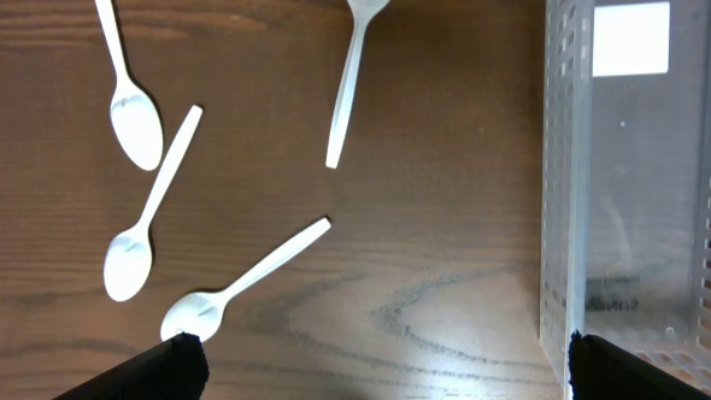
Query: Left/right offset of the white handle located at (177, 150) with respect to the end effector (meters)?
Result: 0.154 meters to the left.
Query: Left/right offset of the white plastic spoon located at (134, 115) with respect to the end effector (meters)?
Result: 0.187 meters to the left.
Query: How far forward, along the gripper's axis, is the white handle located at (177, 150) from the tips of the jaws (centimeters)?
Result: 21.5 centimeters.
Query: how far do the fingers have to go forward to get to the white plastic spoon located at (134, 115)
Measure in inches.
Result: 8.9 inches.
